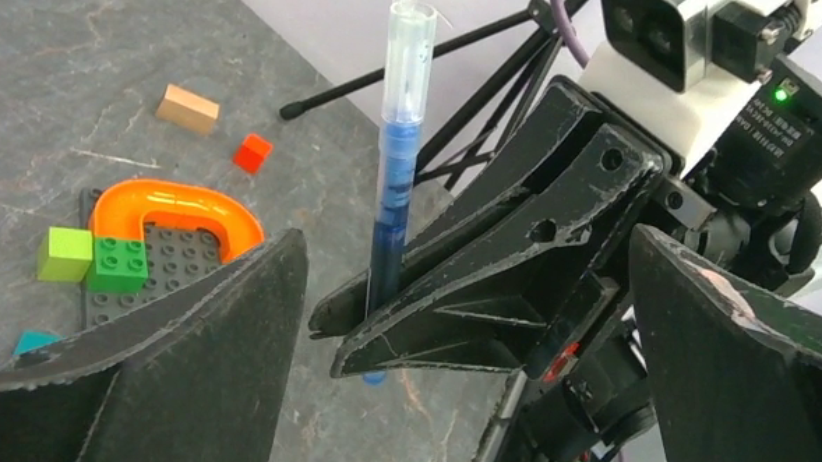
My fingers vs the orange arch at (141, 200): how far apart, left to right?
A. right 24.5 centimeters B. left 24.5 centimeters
B. left 24.5 centimeters
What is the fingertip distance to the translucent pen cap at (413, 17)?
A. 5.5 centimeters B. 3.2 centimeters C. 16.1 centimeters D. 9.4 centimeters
A. 5.5 centimeters
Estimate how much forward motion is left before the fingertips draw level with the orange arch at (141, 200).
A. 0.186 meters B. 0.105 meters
A. 0.186 meters
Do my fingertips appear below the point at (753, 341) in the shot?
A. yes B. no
B. no
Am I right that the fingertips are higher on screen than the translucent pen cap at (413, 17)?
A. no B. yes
A. no
